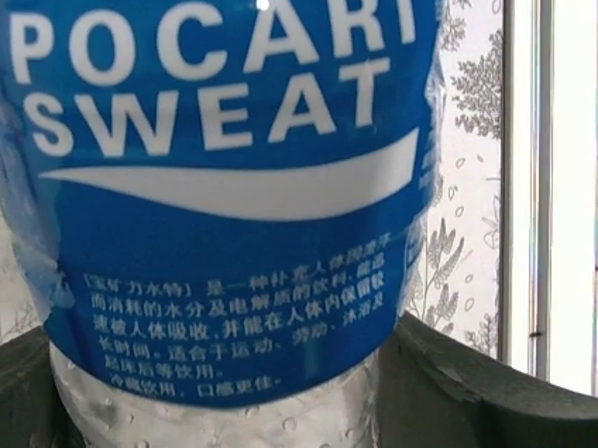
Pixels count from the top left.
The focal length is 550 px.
The spot at pixel (x=515, y=103) or the spot at pixel (x=2, y=427), which one's closer? The spot at pixel (x=2, y=427).
The spot at pixel (x=44, y=445) or the spot at pixel (x=255, y=258), which one's closer? The spot at pixel (x=255, y=258).
Looking at this photo, what's the depth of the blue-label bottle at (x=227, y=168)? 0.056 m.
camera to the spot at pixel (x=222, y=316) distance pls 0.062 m.
Give me the depth of the spot at pixel (x=186, y=372). 0.064 m.
